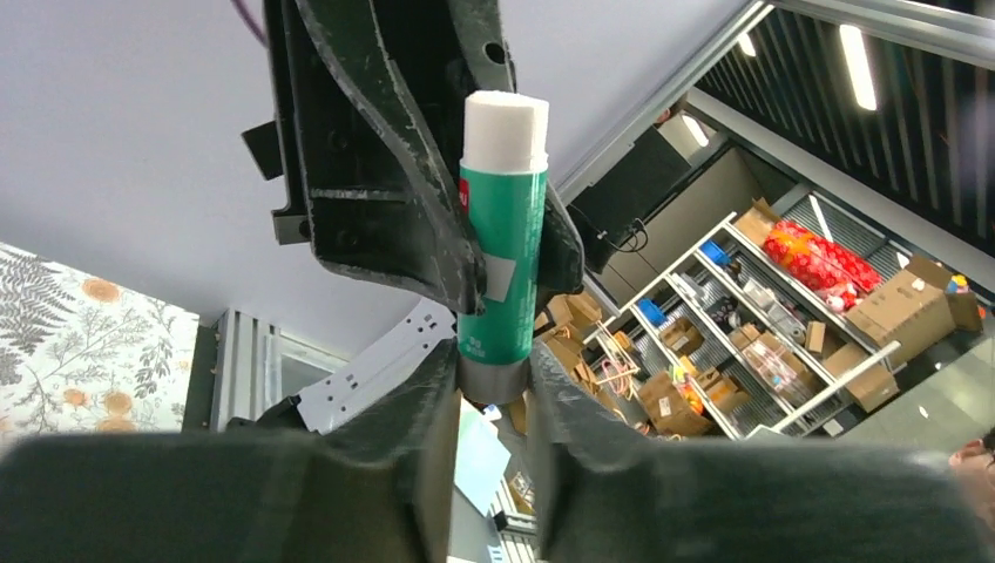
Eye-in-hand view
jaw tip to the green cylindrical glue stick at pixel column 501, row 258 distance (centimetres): 4.4
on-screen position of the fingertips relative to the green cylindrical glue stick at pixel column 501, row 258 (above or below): below
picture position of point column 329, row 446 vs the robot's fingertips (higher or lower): lower
